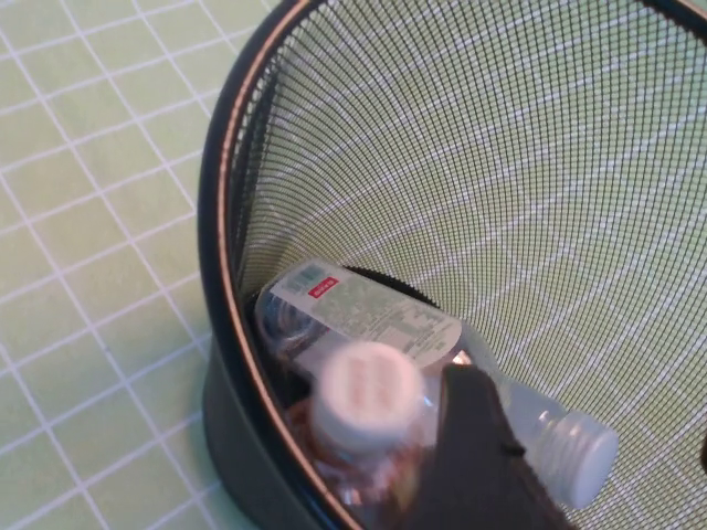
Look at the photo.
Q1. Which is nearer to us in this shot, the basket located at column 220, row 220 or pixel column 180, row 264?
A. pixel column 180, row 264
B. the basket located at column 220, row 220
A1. B.

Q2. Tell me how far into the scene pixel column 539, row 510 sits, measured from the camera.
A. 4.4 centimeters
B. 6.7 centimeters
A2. B.

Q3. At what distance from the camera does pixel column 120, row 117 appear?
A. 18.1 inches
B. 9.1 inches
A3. A.

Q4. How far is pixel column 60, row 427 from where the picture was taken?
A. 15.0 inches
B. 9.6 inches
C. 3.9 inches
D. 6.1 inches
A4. A.

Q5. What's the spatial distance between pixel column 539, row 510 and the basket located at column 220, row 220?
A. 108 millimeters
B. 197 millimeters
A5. A.

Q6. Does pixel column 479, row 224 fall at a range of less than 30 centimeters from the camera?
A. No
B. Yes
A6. A.

